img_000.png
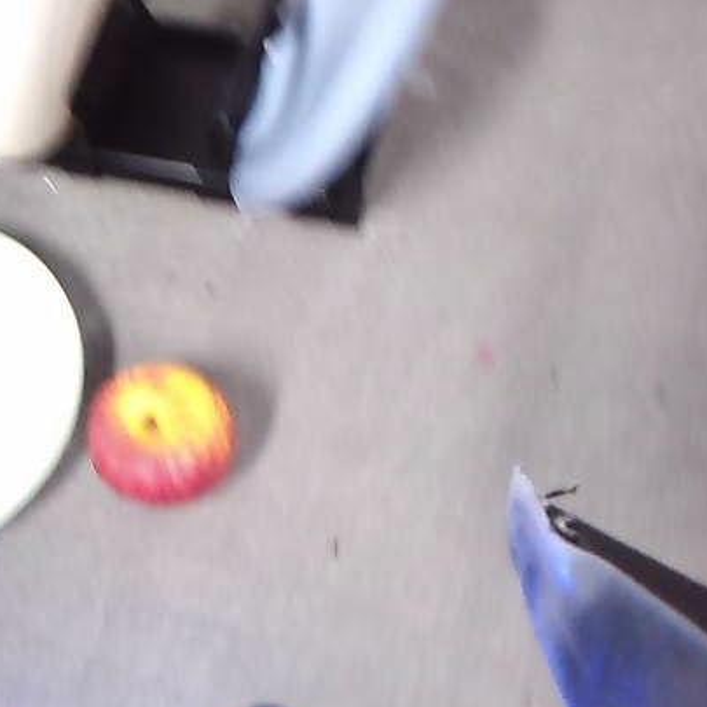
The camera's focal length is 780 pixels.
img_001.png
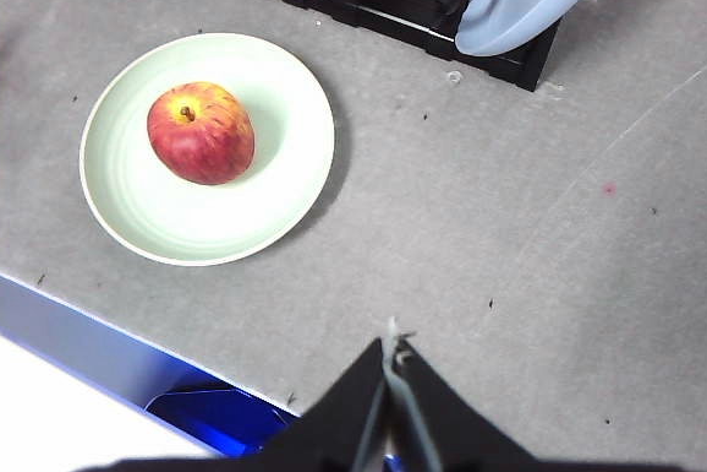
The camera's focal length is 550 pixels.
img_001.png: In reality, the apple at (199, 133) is 7 centimetres wide.
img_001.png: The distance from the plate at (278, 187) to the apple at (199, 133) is 8 centimetres.
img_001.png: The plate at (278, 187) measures 20 centimetres across.
